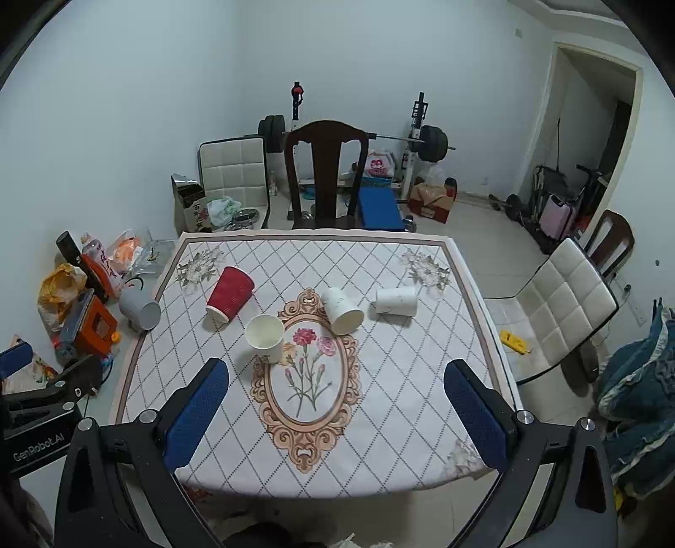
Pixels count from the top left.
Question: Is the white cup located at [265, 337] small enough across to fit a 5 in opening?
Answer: Yes

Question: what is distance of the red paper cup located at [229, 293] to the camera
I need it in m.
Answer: 0.520 m

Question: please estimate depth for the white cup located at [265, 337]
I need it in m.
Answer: 0.464 m

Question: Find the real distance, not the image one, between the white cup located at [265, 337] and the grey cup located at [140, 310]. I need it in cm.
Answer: 30.4 cm

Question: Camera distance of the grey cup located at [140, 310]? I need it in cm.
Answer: 45.7 cm

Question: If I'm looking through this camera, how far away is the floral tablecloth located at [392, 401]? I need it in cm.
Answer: 44.4 cm

